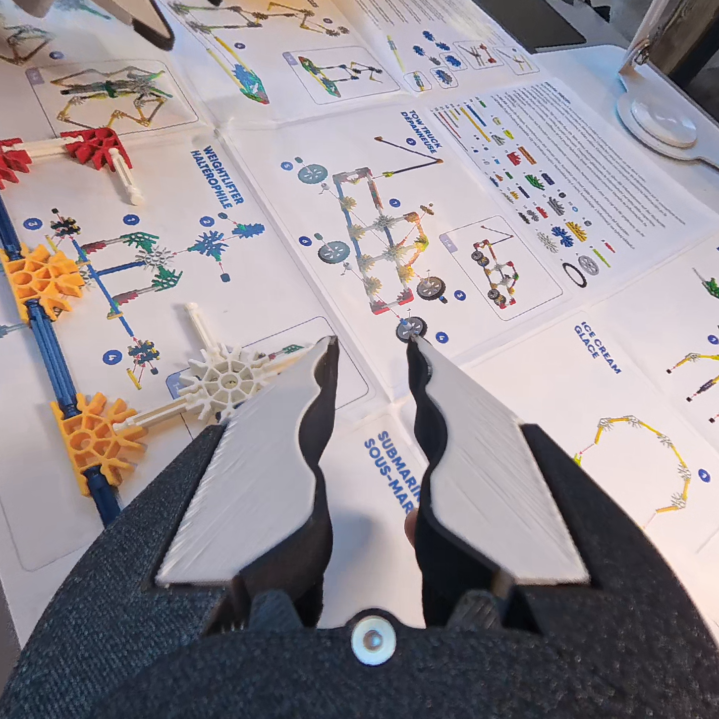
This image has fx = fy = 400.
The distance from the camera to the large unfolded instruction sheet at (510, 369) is twenty centimetres.
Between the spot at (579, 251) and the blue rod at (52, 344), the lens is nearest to the blue rod at (52, 344).
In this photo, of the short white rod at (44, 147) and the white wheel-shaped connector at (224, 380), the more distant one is the short white rod.
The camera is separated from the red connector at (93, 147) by twenty-one centimetres.
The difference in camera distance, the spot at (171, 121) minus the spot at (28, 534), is ten centimetres.
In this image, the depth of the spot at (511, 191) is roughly twenty-seven centimetres.
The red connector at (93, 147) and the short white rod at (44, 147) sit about two centimetres from each other.
